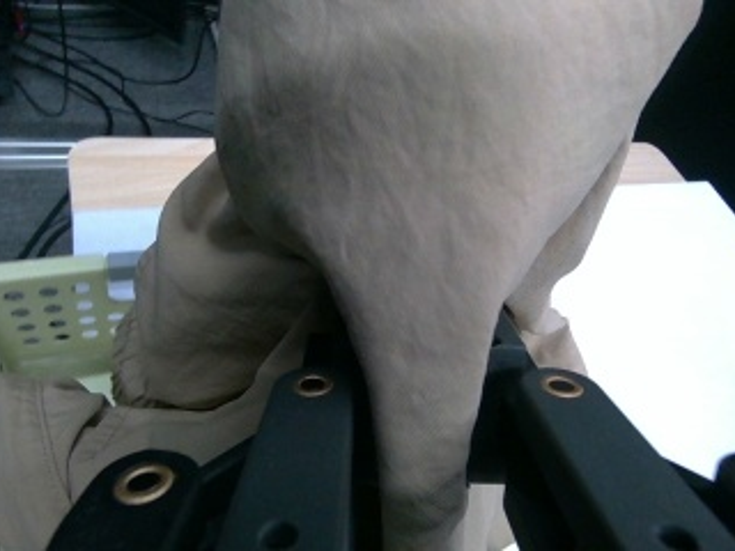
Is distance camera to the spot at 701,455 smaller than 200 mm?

no

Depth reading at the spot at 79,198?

386 mm

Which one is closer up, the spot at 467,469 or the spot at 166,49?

the spot at 467,469

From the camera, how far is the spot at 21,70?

1271 mm

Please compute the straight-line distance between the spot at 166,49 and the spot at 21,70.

403 mm

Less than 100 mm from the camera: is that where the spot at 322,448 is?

yes

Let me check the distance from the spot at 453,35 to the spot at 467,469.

64 mm

